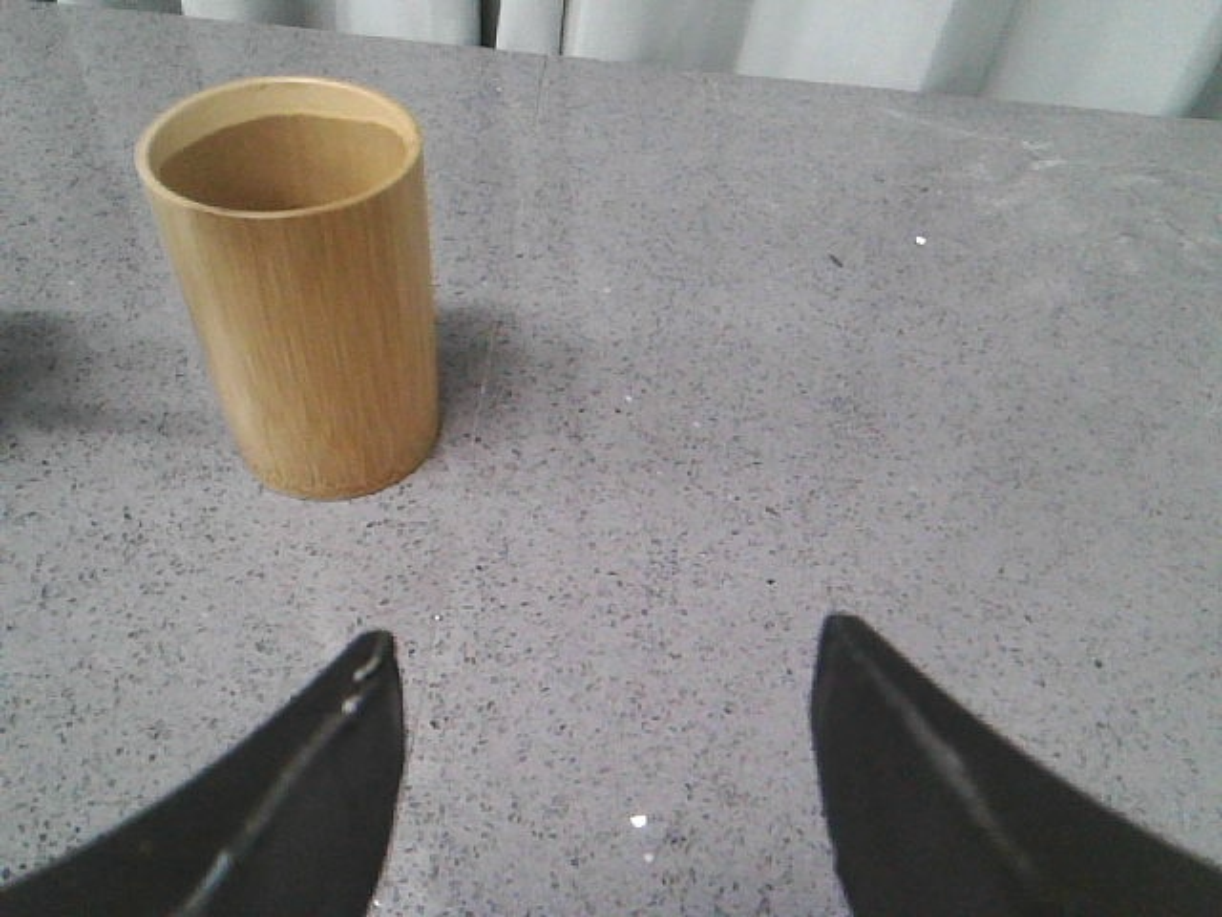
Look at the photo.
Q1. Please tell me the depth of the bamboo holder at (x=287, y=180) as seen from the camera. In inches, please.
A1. 12.9 in from the camera.

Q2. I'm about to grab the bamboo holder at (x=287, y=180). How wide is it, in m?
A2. roughly 0.076 m

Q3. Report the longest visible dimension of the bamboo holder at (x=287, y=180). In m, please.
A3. Best guess, 0.145 m.

